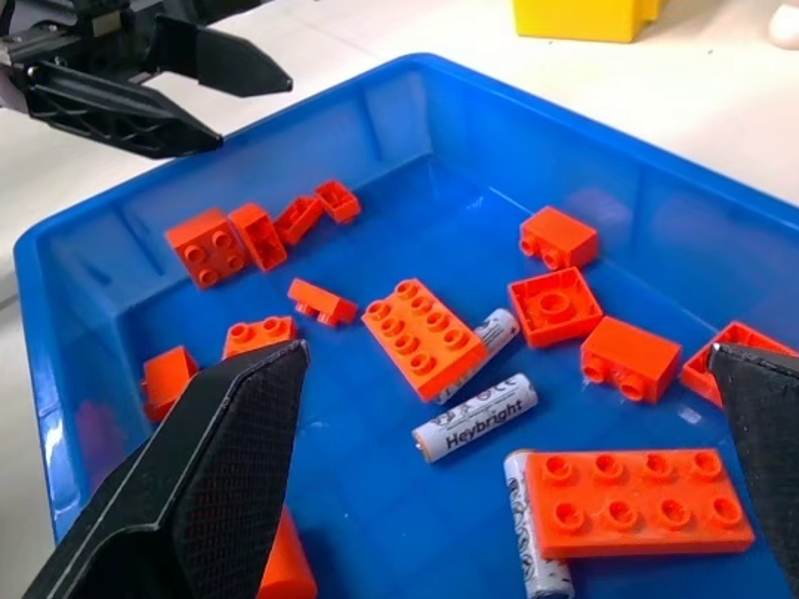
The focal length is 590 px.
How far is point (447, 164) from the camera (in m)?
0.344
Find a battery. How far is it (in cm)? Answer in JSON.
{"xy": [496, 405], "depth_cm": 21.2}
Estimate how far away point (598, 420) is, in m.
0.209
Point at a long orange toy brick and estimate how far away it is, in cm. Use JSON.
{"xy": [663, 502], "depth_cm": 16.8}
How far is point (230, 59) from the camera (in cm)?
29.7
